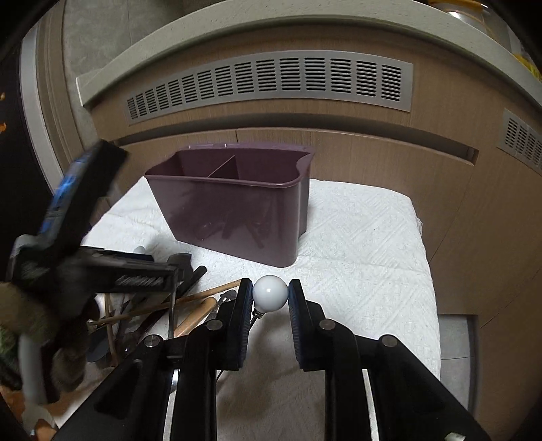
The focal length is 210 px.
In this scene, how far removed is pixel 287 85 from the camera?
25.7cm

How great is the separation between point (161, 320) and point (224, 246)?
11.1 cm

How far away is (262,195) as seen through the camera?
165mm

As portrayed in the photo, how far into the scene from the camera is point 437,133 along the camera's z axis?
0.217 metres

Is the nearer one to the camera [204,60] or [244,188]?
[244,188]

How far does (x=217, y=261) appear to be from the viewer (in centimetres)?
24.0

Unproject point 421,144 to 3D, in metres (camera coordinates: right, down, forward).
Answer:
(0.242, -0.137, 0.248)

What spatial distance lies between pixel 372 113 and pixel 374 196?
13.1 centimetres

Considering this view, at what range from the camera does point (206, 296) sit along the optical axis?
8.05 inches

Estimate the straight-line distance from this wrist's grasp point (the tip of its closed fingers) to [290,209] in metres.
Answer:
0.071

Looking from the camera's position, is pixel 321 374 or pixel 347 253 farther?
pixel 347 253

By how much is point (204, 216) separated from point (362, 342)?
18.6 cm

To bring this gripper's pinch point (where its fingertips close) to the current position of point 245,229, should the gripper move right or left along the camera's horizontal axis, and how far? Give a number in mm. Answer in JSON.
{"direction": "left", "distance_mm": 25}

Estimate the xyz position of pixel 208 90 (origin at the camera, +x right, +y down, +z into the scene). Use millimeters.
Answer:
(-106, -242, 292)

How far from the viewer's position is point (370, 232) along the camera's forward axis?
0.249 meters

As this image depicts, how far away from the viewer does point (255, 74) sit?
0.256 metres

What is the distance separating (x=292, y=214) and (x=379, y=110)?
0.724 ft

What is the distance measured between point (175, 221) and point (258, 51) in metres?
0.275

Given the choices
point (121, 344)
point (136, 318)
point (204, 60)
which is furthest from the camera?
point (204, 60)

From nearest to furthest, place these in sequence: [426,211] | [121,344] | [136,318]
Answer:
[121,344]
[136,318]
[426,211]

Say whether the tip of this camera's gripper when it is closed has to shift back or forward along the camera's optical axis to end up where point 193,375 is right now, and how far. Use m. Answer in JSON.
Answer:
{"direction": "back", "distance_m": 0.081}

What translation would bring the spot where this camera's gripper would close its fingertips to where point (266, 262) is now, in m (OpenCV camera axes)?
(-0.004, -0.001, 0.097)

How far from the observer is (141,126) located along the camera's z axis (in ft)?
1.246

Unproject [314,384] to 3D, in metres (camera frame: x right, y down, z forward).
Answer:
(0.037, 0.125, 0.133)

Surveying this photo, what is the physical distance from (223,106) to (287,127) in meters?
0.116

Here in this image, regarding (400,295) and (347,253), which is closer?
(400,295)

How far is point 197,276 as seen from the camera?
0.225 meters
